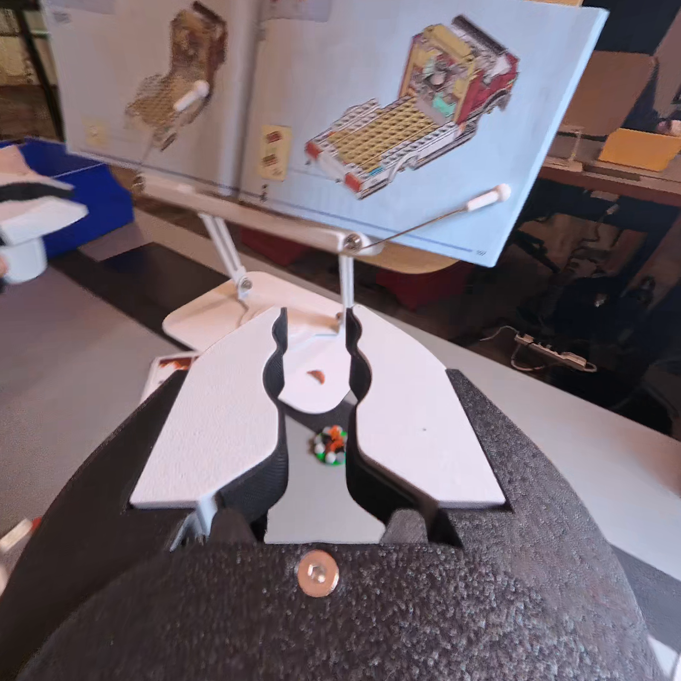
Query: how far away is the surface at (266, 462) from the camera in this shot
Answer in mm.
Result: 69 mm.
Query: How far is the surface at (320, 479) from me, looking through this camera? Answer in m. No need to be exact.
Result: 0.27 m.
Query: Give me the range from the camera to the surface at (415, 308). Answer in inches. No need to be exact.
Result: 70 in.
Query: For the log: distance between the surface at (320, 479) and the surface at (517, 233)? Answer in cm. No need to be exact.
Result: 230 cm.
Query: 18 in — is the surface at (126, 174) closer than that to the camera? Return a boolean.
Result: True
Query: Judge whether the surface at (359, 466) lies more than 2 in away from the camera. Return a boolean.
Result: True
